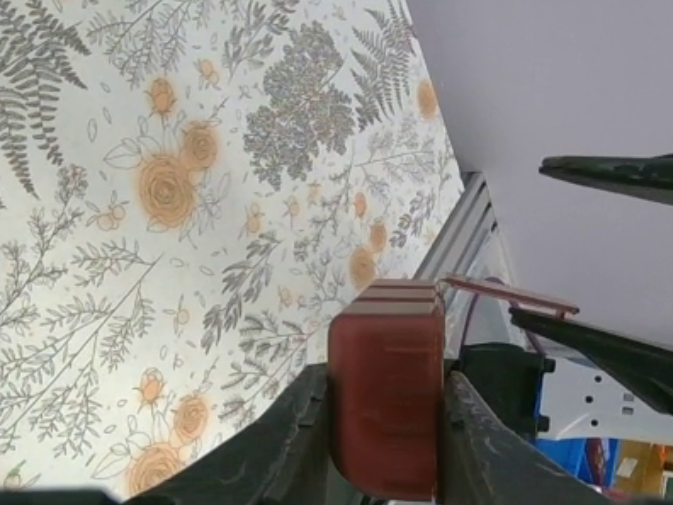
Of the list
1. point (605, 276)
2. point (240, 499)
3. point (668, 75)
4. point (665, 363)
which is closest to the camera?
point (240, 499)

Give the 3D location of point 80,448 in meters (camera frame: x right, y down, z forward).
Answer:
(-0.136, 0.104, 0.358)

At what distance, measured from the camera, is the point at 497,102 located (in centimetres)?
74.1

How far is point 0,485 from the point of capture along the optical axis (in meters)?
0.32

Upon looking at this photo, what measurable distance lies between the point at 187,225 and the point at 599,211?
533 mm

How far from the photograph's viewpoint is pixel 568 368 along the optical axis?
20.16 inches

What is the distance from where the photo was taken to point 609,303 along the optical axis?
848 mm

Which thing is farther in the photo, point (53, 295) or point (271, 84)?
point (271, 84)

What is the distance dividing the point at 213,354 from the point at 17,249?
0.473 feet

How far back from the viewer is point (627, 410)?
1.602 feet

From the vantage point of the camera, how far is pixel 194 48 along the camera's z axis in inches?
17.17

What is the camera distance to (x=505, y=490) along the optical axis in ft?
0.25

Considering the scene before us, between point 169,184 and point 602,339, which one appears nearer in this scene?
point 602,339

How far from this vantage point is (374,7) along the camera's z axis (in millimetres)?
618

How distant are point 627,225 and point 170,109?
56.7 centimetres

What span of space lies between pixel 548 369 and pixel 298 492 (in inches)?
18.29

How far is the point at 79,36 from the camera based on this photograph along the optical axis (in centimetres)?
37.0

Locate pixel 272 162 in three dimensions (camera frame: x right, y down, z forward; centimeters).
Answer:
(-4.5, -6.5, 49.4)

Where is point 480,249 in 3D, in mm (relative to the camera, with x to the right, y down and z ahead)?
(176, -4, 800)

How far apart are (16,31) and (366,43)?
33.0 centimetres

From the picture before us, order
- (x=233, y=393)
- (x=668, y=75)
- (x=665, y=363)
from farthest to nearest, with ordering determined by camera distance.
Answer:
(x=668, y=75) > (x=233, y=393) > (x=665, y=363)

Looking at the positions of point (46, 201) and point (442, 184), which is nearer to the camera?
point (46, 201)

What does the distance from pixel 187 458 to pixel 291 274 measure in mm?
156
